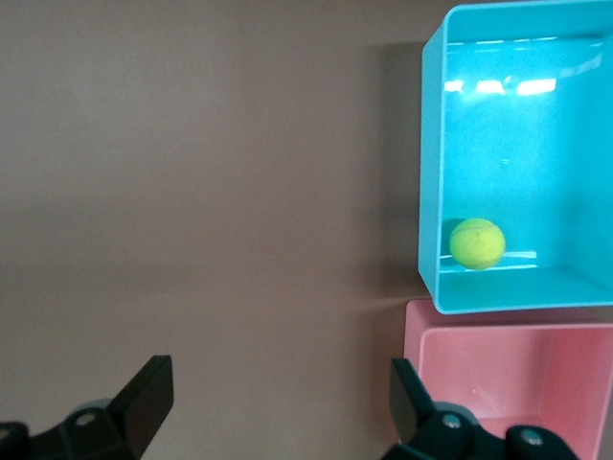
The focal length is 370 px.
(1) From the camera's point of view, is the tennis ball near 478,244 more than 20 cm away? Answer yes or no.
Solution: Yes
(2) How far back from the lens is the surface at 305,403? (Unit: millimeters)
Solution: About 547 mm
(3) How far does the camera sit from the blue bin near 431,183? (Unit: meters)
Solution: About 0.404 m
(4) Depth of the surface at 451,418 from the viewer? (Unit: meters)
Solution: About 0.104 m
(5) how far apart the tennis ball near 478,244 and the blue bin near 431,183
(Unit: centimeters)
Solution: About 10.0 cm
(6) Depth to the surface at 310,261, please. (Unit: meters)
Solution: About 0.482 m
